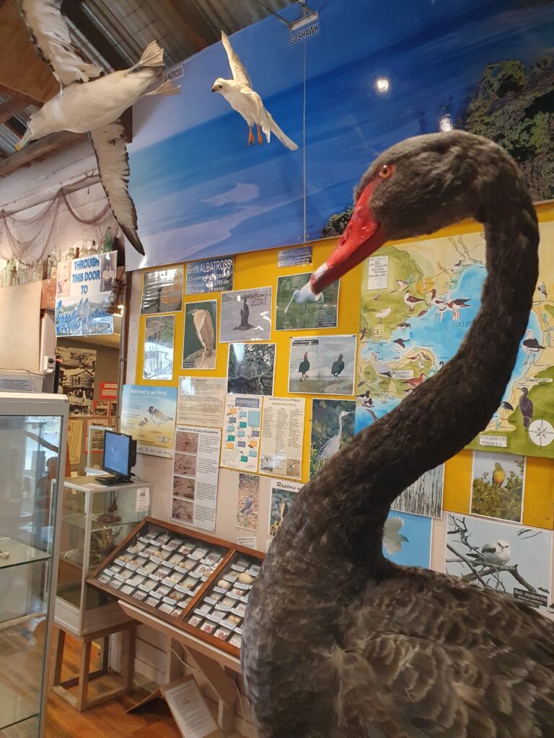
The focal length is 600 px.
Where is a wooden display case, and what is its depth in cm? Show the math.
Position in the image: (183, 579)
Edges: (111, 554), (247, 603)
Span in pixels = √((247 - 111)² + (603 - 554)²) = 145 px
Real span ≈ 86.6 cm
Distance = focal length · real span / span in pixels = 600 · 86.6 / 145 = 358.3 cm
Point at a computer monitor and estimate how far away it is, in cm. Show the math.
Position in the image: (118, 458)
Edges: (116, 483), (120, 433)
Span in pixels = √((120 - 116)² + (483 - 433)²) = 50 px
Real span ≈ 36.3 cm
Distance = focal length · real span / span in pixels = 600 · 36.3 / 50 = 435.6 cm
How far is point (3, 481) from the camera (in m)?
3.08
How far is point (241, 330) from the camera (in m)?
3.79
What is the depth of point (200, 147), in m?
3.94
